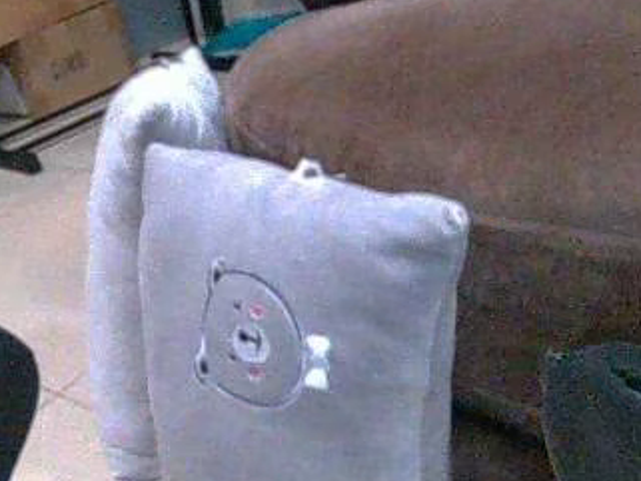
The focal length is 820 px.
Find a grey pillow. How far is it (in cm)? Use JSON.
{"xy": [298, 434], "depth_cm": 45.4}
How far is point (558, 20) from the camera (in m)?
0.53
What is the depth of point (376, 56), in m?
0.59
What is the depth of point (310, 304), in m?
0.43
